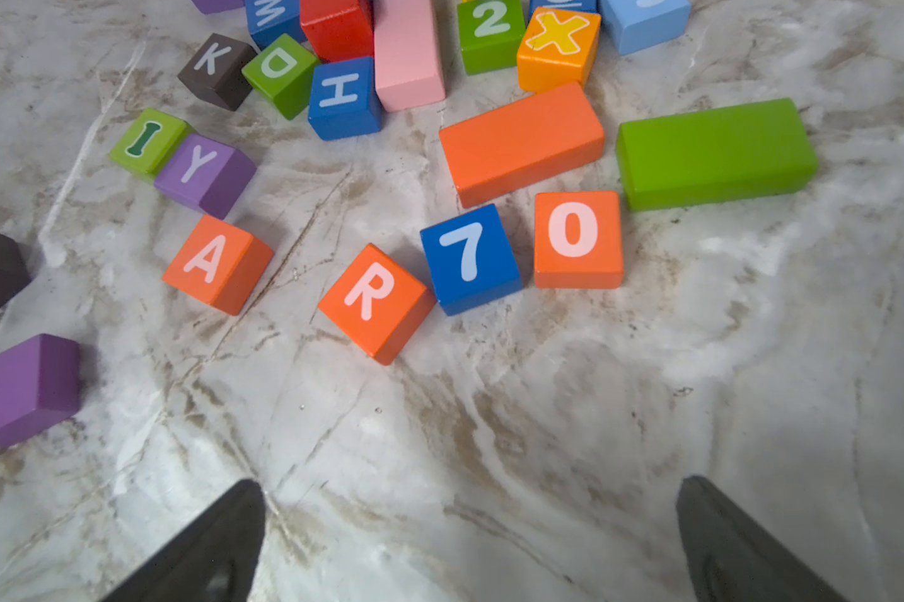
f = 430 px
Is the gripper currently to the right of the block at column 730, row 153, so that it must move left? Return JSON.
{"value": false}

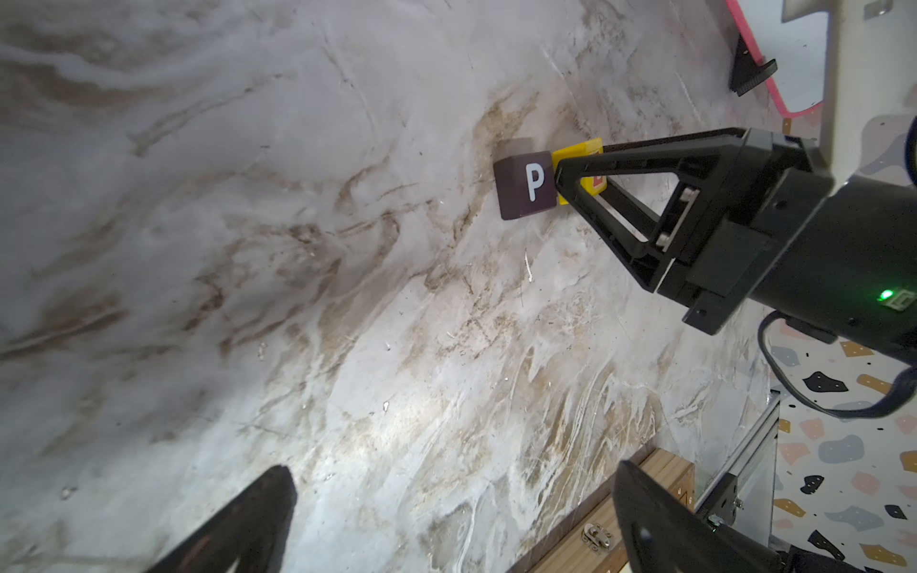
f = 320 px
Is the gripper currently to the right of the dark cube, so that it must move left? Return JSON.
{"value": false}

